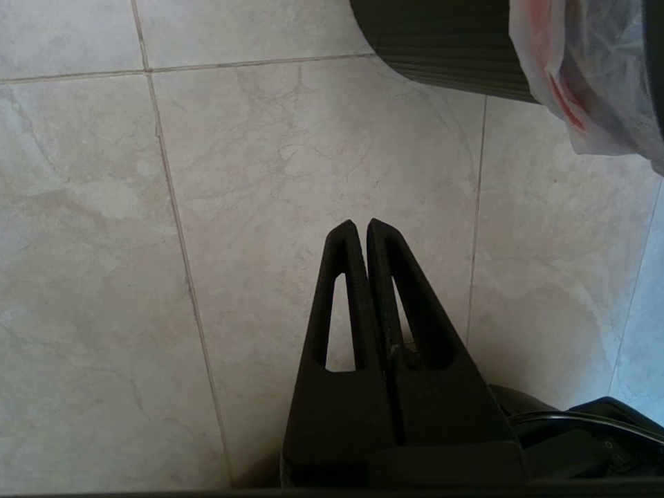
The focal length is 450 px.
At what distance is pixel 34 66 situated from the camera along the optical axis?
30.1 centimetres

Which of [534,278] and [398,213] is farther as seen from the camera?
[534,278]

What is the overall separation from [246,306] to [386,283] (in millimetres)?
336

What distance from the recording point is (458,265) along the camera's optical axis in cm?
50.4

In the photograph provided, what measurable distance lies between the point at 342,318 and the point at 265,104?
0.230 metres

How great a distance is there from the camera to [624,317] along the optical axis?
660 millimetres

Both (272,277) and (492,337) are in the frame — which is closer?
(272,277)

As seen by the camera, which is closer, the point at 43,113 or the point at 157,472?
the point at 43,113

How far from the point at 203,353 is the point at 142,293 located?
3.33 inches

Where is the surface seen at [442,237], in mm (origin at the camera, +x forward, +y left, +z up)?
(482, -115, 13)

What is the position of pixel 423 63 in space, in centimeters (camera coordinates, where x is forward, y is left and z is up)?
(32.6, -6.5, 13.3)

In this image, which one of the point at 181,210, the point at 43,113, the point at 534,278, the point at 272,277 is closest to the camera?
the point at 43,113

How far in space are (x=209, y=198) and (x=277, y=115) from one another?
0.089m

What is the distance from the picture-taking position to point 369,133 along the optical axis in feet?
1.339

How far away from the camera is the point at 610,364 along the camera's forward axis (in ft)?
2.260

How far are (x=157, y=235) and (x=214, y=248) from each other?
0.159ft

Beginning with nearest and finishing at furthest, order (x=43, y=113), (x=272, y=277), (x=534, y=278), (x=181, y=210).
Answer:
1. (x=43, y=113)
2. (x=181, y=210)
3. (x=272, y=277)
4. (x=534, y=278)

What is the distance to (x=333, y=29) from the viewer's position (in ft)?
1.199

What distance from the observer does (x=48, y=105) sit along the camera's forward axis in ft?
1.019

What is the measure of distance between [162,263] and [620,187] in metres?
0.535

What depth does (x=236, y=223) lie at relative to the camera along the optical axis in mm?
391

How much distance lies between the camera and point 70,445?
0.407 m

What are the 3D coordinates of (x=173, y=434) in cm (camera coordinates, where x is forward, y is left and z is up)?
(44.4, 15.9, -18.5)
